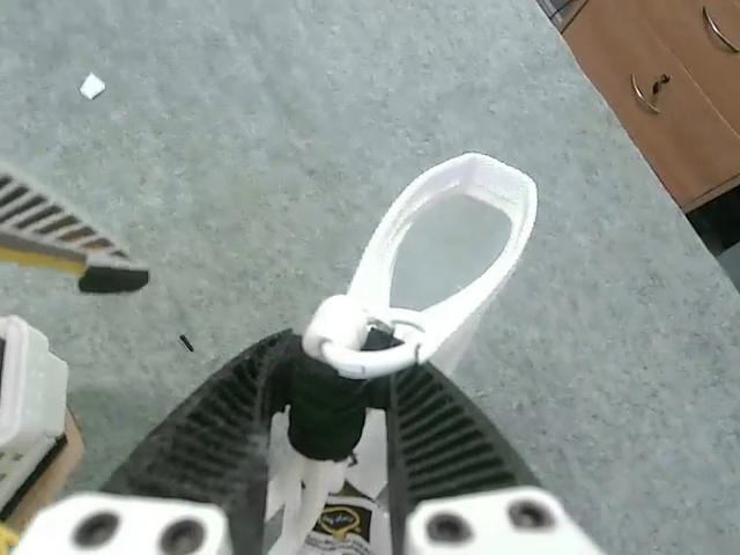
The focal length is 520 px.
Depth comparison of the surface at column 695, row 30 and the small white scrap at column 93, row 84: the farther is the surface at column 695, row 30.
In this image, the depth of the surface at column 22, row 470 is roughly 281 mm.
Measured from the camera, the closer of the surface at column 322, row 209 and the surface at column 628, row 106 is the surface at column 322, row 209.
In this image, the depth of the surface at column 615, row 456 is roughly 379 mm.
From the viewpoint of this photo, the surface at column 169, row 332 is 335 mm away.
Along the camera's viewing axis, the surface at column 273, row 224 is 376 mm out.
